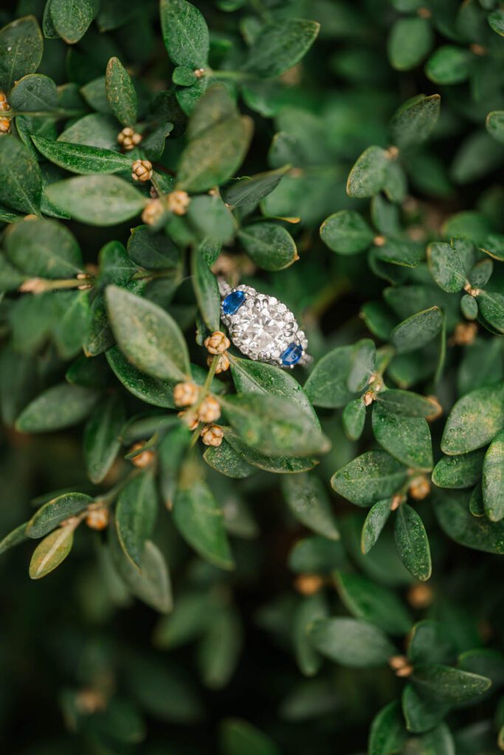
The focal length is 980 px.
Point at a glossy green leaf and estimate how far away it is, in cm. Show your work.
Location: (274, 425)
Endpoints: (221, 402), (328, 447)
Apparent span = √((328 − 221)² + (447 − 402)²) = 116 px
Physical span ≈ 1.8 cm
Distance from the camera = focal length × physical span ÷ apparent span = 980 × 1.8 ÷ 116 = 15.2 cm
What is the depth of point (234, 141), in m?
0.145
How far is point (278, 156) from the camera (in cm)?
19.5
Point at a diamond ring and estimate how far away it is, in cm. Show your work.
Location: (262, 326)
Endpoints: (218, 282), (305, 364)
Apparent span = √((305 − 218)² + (364 − 282)²) = 120 px
Physical span ≈ 2.0 cm
Distance from the camera = focal length × physical span ÷ apparent span = 980 × 2.0 ÷ 120 = 16.3 cm
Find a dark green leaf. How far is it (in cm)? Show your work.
Location: (147, 335)
Endpoints: (107, 287), (184, 378)
Apparent span = √((184 − 107)² + (378 − 287)²) = 119 px
Physical span ≈ 1.8 cm
Distance from the camera = focal length × physical span ÷ apparent span = 980 × 1.8 ÷ 119 = 14.8 cm
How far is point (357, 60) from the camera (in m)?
0.218
